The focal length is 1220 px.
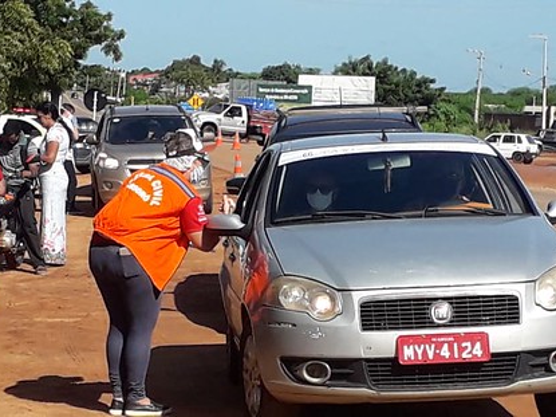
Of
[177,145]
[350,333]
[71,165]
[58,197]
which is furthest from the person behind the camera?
[71,165]

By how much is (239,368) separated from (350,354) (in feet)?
6.93

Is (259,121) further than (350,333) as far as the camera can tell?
Yes

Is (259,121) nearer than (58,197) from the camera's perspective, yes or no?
No

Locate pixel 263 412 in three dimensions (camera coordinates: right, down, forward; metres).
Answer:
(-0.08, 1.07, 6.43)

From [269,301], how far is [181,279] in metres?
6.85

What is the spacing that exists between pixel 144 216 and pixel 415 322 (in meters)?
1.77

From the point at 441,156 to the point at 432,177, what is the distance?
24 cm

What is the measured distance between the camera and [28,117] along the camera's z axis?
2116 centimetres

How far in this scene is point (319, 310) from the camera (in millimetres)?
6060

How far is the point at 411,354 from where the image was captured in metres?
5.93

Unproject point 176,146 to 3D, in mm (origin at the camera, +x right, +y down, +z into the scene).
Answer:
(-597, -361, 7136)

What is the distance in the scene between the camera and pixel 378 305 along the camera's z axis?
5988 mm

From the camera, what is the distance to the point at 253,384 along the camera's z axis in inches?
260

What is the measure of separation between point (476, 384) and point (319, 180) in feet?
6.36

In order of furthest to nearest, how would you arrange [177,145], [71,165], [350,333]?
[71,165] > [177,145] > [350,333]

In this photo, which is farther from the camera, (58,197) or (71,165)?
(71,165)

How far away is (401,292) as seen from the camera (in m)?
5.97

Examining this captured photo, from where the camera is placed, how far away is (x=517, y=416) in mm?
7264

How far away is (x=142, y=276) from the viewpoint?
6.89 m

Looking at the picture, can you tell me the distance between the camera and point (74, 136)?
18.3 meters

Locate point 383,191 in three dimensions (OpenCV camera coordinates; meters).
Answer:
(0.64, -0.11, 7.40)

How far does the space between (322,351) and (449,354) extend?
0.61 metres
